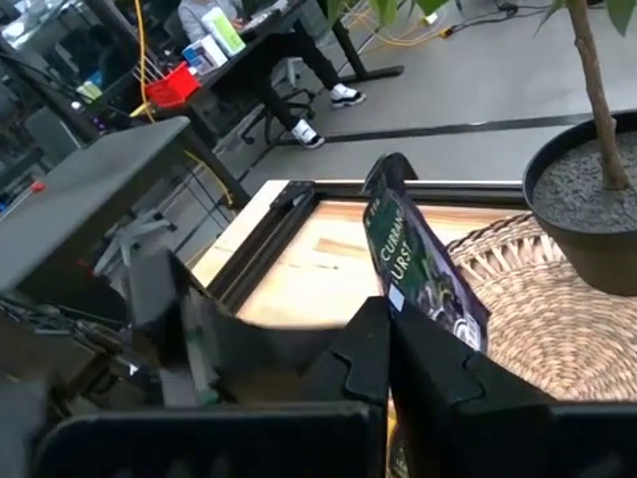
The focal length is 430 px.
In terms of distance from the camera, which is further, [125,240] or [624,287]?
[125,240]

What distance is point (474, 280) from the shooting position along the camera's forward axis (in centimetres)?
39.9

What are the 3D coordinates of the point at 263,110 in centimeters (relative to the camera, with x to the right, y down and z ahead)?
(-46.8, -111.0, 376.6)

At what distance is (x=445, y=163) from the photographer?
2.048m

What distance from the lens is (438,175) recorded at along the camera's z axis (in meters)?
2.004

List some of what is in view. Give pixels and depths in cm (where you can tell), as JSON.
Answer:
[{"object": "dark tea sachet", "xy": [413, 266]}, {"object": "plant pot", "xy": [621, 199], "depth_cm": 27.4}]

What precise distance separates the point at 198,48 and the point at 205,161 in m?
0.626

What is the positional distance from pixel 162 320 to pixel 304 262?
441mm

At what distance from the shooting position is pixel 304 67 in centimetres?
389.5

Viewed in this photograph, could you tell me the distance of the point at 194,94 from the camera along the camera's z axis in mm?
2236

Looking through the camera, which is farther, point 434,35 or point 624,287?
point 434,35

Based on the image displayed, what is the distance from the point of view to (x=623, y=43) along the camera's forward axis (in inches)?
76.24

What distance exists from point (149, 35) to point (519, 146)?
81.24 inches

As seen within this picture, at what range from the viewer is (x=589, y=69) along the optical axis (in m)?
0.227

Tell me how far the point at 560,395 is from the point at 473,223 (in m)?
0.208

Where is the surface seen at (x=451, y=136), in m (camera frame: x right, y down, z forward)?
(0.698, -0.536, 2.189)

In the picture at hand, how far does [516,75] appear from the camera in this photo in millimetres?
2256

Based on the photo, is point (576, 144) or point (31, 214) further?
point (31, 214)
